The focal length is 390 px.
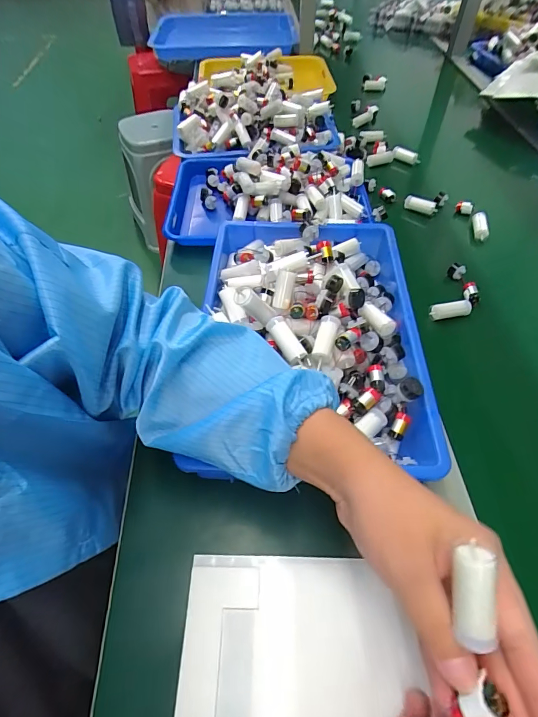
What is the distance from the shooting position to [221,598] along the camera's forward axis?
33.0 centimetres

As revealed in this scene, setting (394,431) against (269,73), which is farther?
(269,73)

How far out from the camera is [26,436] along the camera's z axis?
0.256 meters

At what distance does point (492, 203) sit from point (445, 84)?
585 mm

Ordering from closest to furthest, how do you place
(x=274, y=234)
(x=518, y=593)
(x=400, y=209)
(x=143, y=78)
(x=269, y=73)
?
(x=518, y=593), (x=274, y=234), (x=400, y=209), (x=269, y=73), (x=143, y=78)

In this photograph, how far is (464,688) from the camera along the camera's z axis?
0.655ft

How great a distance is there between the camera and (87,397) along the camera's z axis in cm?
28.3

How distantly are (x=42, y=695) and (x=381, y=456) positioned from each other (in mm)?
285

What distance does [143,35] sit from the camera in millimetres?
2196

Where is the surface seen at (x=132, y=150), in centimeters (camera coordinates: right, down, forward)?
(-55.8, -85.0, 159.2)

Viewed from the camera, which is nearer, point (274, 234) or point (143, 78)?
point (274, 234)

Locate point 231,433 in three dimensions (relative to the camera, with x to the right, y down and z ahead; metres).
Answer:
(-0.029, 0.057, 0.297)

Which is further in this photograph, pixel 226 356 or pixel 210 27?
pixel 210 27

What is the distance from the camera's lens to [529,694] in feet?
0.617

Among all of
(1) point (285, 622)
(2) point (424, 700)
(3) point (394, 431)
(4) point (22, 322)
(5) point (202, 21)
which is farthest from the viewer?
(5) point (202, 21)

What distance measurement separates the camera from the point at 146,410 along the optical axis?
12.66 inches

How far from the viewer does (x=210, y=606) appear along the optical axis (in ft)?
1.073

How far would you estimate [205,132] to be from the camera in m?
0.770

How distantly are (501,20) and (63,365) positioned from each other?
1.723 m

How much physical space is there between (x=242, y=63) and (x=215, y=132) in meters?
0.527

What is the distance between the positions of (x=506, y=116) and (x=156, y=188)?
3.393 feet

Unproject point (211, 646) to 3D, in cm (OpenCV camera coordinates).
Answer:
(-4.7, 23.2, 31.4)

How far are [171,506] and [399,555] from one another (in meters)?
0.237
